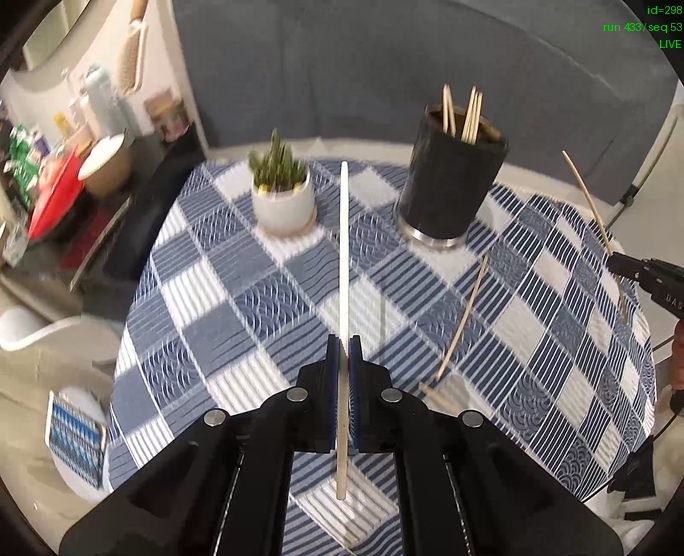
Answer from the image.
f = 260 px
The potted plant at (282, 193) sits 27.9 cm from the camera.
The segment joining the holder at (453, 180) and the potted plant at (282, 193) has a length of 18.8 cm.
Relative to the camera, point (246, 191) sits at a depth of 38.2 cm.
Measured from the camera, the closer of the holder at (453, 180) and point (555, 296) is the holder at (453, 180).
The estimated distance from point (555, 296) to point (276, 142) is 45.0 cm.
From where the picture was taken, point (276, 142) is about 26.8 cm away.
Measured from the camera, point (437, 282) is 31.3 cm away.
